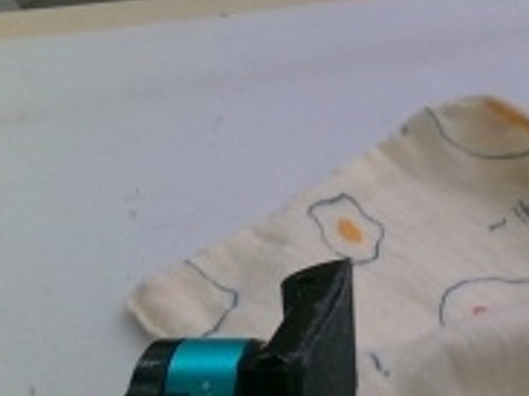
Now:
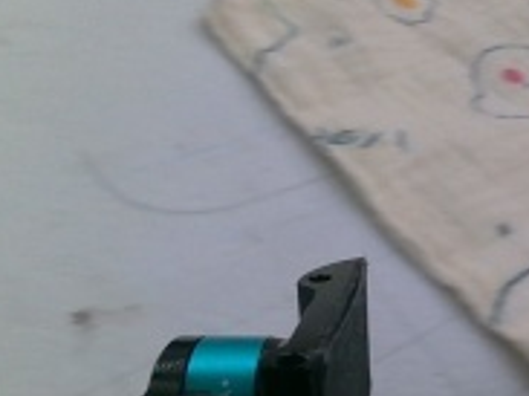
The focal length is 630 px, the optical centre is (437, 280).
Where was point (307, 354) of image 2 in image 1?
on the gripper
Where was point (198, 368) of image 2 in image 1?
on the gripper
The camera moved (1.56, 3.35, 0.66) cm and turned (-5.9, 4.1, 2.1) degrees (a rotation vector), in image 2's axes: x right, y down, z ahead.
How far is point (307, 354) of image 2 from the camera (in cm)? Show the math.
Match in image 1: it moves with the camera, so can't triangulate
Depth by eye ≈ 7.3 cm
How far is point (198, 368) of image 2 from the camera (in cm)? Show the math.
Match in image 1: it moves with the camera, so can't triangulate
Depth by eye ≈ 7.7 cm
